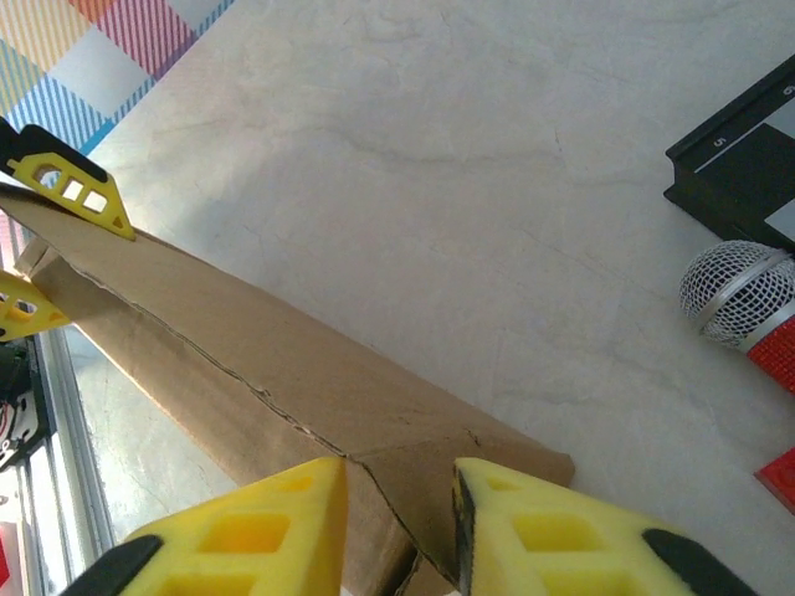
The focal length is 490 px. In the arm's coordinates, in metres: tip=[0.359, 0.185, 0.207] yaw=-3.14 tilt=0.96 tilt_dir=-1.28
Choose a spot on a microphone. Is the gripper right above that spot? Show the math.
Microphone: at (738, 284)
Where the gripper would land: (415, 487)
Offset right in the picture ≈ 0.103 m
Offset up in the picture ≈ 0.088 m
Picture right, in the arm's axes = (cos(yaw), sin(yaw)) = (cos(-3.14), sin(-3.14)) = (-1.000, -0.002)
Picture up, in the arm's axes = (-sin(yaw), cos(yaw)) = (0.002, -1.000)
Move = offset right × picture right + offset up × picture up = 0.103 × (-1.000, -0.002) + 0.088 × (0.002, -1.000) = (-0.103, -0.088) m
Goal = tip + move = (0.359, 0.185) + (-0.103, -0.088) = (0.256, 0.097) m
Length of the move = √((-0.103)² + (-0.088)²) = 0.135 m
Lined up (within 0.02 m)? 0.135 ≥ 0.02, so no
